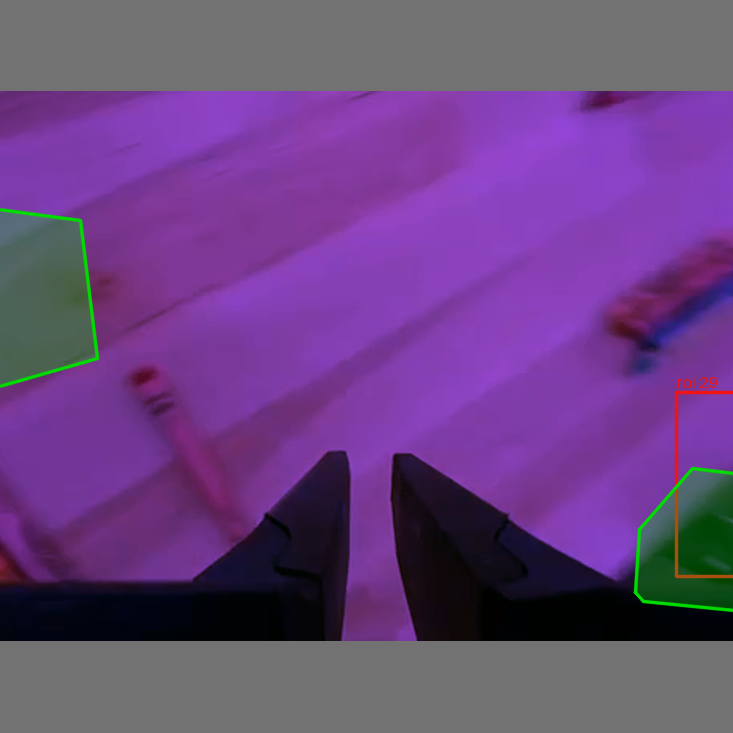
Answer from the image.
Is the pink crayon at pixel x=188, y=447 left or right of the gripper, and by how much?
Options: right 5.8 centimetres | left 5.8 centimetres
left 5.8 centimetres
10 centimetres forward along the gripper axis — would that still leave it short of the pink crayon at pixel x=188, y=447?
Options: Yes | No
No
